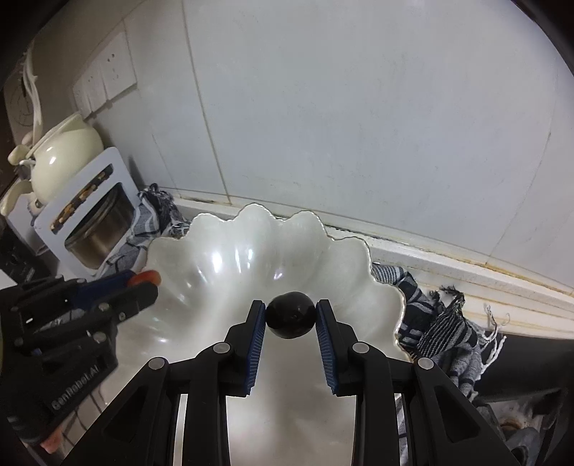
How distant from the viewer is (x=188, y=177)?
0.917 feet

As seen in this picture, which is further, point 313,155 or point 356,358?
point 313,155

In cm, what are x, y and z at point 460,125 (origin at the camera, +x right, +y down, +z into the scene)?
(13.0, -9.2, 11.2)

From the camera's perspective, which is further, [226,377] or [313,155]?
[313,155]

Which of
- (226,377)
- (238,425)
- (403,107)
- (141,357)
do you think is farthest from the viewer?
(141,357)

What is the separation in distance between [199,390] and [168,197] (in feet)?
1.10

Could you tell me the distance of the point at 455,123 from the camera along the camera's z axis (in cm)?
11.3

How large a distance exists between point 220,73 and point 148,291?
7.63 inches

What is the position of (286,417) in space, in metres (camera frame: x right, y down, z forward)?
(-0.003, 0.152, 0.153)

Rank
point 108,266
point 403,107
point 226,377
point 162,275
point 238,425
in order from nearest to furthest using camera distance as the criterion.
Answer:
point 226,377
point 403,107
point 238,425
point 162,275
point 108,266

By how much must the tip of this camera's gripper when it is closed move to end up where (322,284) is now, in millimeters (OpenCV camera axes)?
(32, 2, 96)

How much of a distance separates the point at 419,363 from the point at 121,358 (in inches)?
9.52

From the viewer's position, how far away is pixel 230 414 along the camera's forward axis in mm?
156

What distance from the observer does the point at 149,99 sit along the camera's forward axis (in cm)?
18.8

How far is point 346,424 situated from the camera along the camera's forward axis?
0.417 feet

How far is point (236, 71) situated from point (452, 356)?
32.6 cm

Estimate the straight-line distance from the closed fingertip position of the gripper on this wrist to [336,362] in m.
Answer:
0.06

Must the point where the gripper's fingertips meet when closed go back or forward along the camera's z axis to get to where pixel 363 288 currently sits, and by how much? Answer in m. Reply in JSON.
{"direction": "forward", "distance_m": 0.062}

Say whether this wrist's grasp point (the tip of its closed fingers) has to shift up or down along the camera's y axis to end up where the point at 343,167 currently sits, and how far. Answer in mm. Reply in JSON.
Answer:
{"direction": "up", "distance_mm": 109}

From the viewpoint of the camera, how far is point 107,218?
0.27m

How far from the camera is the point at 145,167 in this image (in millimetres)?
296

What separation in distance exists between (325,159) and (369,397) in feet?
0.62

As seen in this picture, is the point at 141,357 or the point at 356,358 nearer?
the point at 356,358

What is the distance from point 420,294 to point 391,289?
77 millimetres

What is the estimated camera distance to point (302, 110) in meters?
0.16

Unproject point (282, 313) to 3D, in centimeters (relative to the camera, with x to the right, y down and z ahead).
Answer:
(-0.4, 3.5, 11.4)

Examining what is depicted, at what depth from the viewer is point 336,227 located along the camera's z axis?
0.820 ft
